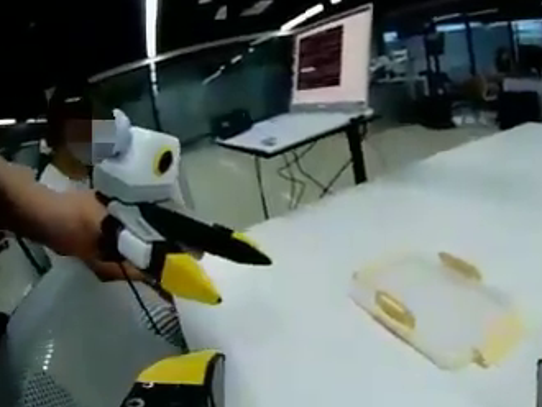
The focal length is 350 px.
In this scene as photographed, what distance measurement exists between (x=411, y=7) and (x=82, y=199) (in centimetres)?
563.9

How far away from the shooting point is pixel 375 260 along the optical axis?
439 millimetres

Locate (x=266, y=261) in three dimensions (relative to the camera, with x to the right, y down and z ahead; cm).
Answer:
(-0.5, 5.8, 34.9)

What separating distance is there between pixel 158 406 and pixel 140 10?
535.5cm

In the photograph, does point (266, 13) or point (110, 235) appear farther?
point (266, 13)

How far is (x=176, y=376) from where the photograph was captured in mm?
97

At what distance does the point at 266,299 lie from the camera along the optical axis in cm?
42.8

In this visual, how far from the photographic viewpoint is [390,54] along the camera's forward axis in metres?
4.880

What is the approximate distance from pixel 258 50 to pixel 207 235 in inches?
213.43

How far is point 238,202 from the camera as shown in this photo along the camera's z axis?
142.89 inches

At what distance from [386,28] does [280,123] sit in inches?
197.73

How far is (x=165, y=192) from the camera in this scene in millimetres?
345

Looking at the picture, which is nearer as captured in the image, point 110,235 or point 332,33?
point 110,235

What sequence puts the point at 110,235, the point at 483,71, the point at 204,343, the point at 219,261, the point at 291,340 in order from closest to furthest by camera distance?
the point at 110,235
the point at 291,340
the point at 204,343
the point at 219,261
the point at 483,71

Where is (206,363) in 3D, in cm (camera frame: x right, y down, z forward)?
(-2.5, 5.2, 10.8)

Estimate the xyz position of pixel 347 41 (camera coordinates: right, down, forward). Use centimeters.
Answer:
(15.9, -37.9, 73.9)

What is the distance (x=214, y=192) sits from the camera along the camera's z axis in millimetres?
3912

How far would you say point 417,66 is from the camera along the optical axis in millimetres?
4654

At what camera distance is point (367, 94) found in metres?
0.698

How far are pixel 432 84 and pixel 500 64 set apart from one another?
1.079 meters

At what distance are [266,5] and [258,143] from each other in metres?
5.214

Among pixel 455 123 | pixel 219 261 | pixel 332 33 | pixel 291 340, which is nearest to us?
pixel 291 340

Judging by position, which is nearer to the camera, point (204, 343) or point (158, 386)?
point (158, 386)
